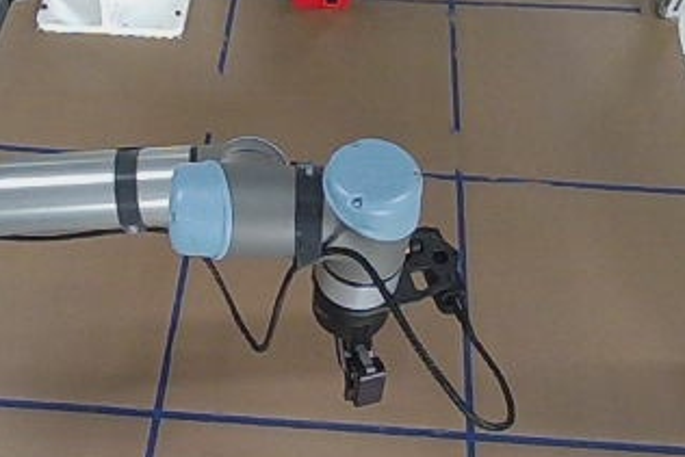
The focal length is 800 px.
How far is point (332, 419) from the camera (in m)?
1.017
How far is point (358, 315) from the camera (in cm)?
71.2
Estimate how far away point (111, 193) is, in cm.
72.5
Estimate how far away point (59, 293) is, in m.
1.125
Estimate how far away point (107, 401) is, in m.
1.032
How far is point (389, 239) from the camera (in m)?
0.610
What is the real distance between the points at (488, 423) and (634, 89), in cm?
65.4
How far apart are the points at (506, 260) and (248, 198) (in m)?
0.650
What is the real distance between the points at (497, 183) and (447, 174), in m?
0.078
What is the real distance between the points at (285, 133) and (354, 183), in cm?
71.7
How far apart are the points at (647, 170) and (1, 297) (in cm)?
98.7
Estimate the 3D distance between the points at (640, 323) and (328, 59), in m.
0.656
